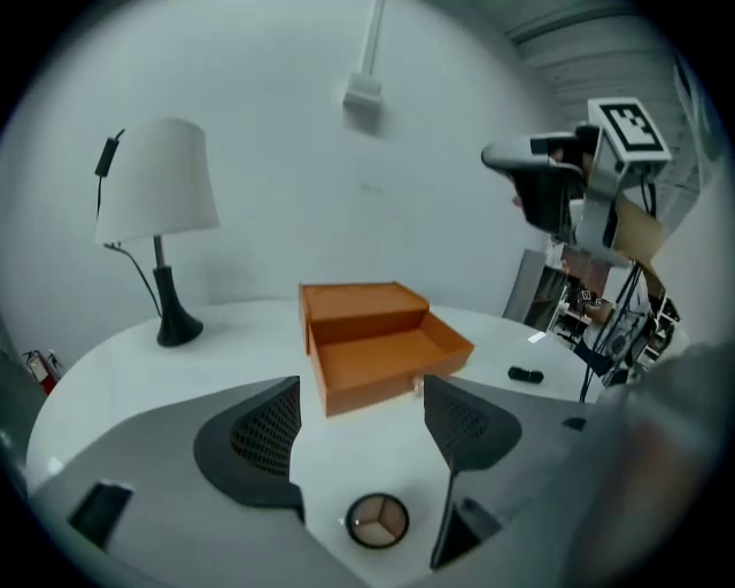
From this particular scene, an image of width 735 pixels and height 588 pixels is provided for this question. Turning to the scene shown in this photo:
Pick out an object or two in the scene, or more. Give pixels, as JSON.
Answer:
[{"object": "white-shaded lamp", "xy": [156, 217]}, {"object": "round compact", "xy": [377, 518]}]

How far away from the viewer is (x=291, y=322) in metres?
0.347

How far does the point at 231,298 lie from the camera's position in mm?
383

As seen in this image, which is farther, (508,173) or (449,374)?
(449,374)

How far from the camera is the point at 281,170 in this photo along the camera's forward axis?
31.8cm

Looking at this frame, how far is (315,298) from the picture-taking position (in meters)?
0.311

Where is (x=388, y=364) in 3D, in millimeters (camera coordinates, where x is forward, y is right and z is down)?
(265, 35, 112)

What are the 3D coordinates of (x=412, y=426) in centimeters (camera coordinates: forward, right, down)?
(17.2, 5.5, 15.6)

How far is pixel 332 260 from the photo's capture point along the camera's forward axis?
1.452ft

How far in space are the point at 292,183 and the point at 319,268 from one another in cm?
21.7

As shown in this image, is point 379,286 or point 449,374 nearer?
point 449,374

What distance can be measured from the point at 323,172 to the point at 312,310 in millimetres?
324

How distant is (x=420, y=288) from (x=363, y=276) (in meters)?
0.219

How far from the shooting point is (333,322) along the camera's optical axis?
0.260 metres

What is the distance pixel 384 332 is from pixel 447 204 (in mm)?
462

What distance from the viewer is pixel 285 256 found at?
1.305 ft

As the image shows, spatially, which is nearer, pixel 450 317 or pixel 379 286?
pixel 379 286

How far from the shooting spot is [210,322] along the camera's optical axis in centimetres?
29.0
